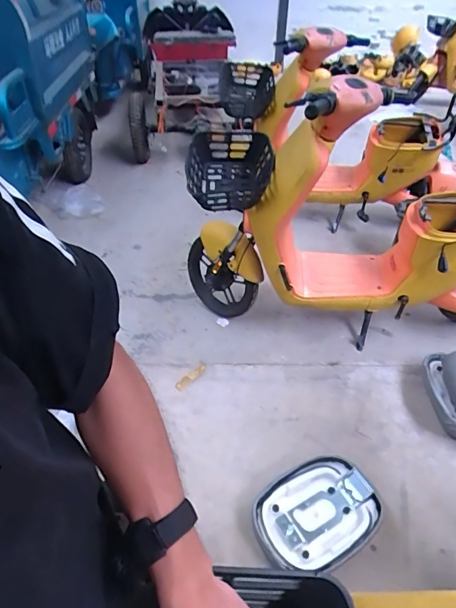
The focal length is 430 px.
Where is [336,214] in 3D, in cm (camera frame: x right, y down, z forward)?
(68.7, -56.3, 273.5)

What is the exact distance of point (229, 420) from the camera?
1941 mm

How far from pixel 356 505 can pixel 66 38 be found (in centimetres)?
191.2

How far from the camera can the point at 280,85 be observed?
1.669 m

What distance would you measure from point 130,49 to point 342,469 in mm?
2068

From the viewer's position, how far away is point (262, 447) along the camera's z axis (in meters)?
1.869

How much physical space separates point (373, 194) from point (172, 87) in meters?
1.289

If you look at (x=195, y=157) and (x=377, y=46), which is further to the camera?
(x=377, y=46)

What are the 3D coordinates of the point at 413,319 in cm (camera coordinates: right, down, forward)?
(105.1, 8.6, 245.5)

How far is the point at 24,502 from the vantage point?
10.61 inches

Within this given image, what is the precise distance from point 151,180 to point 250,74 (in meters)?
1.082

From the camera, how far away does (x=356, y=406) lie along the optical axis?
2059 millimetres

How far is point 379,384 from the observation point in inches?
85.28

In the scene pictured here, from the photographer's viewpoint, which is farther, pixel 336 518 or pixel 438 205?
pixel 438 205

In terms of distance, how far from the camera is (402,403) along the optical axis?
6.854 ft

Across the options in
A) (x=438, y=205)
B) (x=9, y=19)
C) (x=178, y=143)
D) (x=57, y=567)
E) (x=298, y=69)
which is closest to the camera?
(x=57, y=567)

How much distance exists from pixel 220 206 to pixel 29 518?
1257mm

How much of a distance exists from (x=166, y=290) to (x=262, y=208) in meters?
0.860

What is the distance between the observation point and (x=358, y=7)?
1.667m

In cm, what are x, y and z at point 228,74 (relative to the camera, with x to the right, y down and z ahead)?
(0.1, -89.6, 169.1)

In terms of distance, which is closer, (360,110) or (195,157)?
(360,110)

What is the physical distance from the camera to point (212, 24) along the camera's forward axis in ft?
5.949

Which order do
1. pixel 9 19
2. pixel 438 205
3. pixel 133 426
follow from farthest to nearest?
pixel 438 205, pixel 9 19, pixel 133 426
